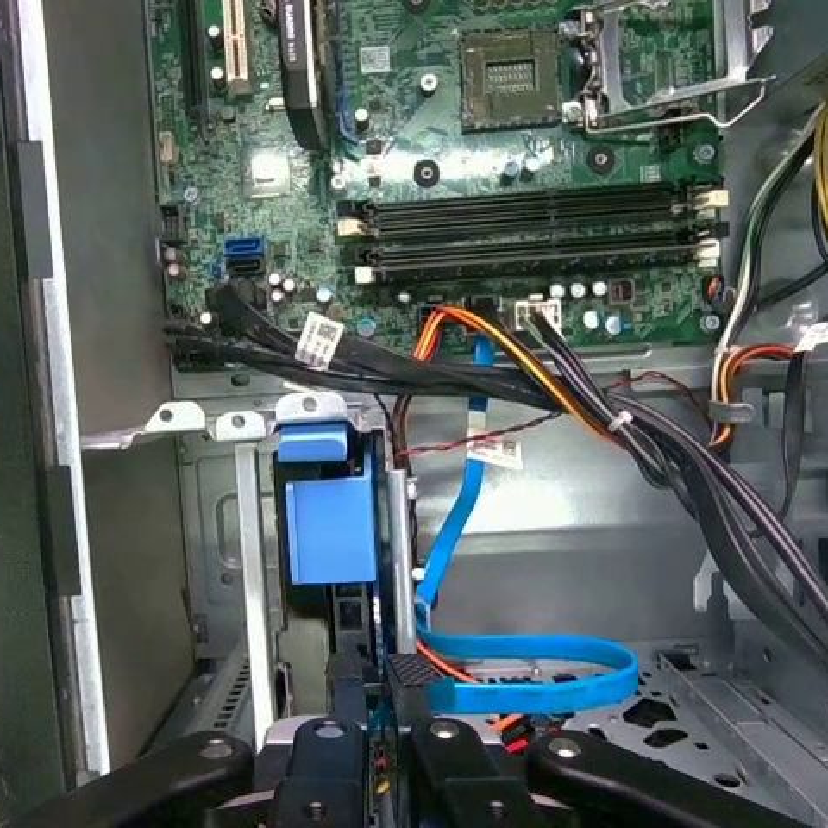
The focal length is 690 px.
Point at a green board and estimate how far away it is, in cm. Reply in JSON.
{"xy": [240, 180], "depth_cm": 30.7}
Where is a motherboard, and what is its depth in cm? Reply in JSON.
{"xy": [375, 163], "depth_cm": 30.3}
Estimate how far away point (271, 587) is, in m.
0.18
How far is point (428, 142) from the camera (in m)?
0.30
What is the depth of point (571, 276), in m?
0.29
